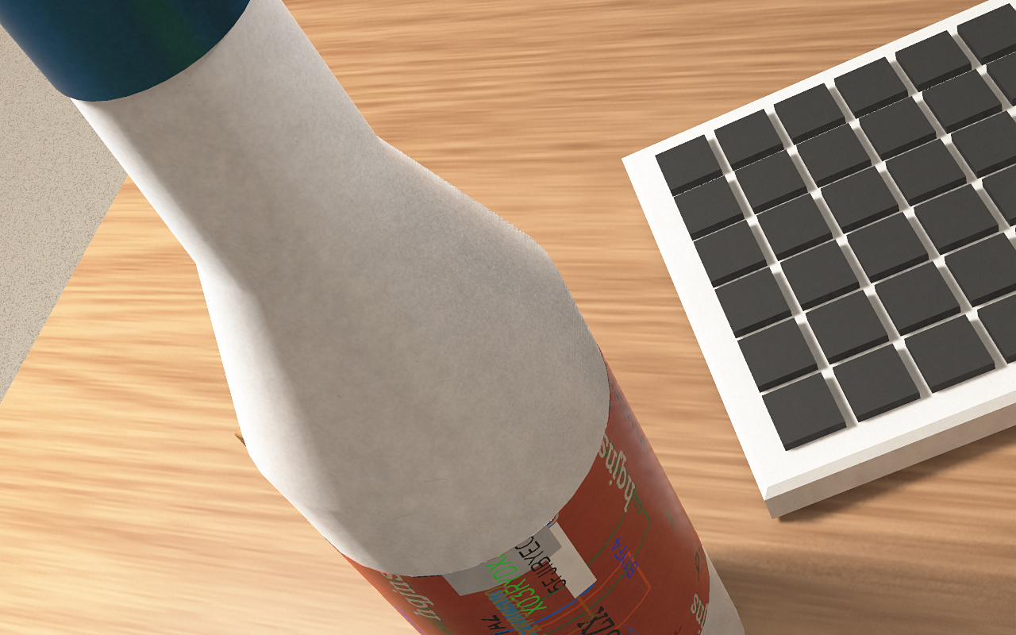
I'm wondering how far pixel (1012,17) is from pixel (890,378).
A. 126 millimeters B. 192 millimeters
A.
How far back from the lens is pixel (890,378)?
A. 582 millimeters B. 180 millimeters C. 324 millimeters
C.
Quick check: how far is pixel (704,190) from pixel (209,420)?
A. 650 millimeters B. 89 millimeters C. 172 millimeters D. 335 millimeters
C.
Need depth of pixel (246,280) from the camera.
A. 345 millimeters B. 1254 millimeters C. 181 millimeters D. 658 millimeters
C.
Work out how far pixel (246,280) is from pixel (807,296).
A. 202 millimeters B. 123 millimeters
A.
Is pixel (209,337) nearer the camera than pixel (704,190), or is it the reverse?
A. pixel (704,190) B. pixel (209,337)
A.
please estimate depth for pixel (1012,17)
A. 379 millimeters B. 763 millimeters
A.
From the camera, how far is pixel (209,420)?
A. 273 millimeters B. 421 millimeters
B.
